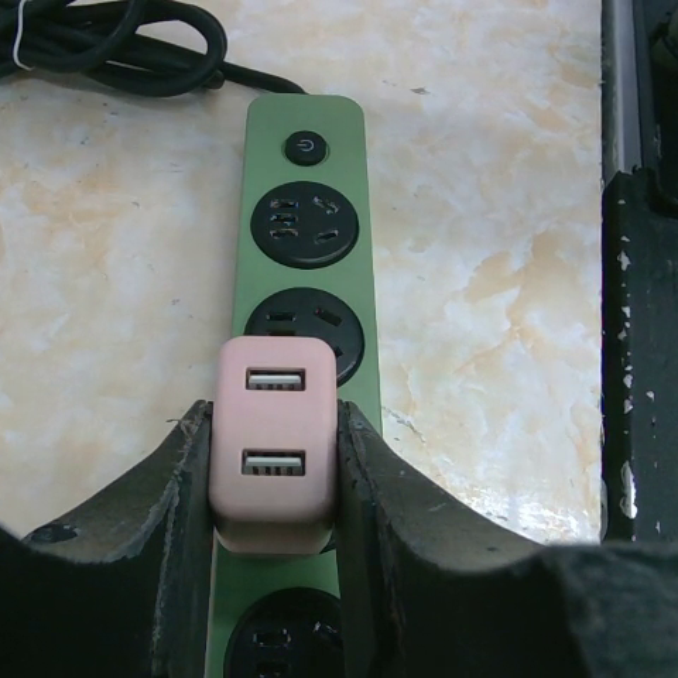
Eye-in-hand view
side shift to align with the green socket strip: Right by 0.015 meters.
the green socket strip depth: 0.222 meters.
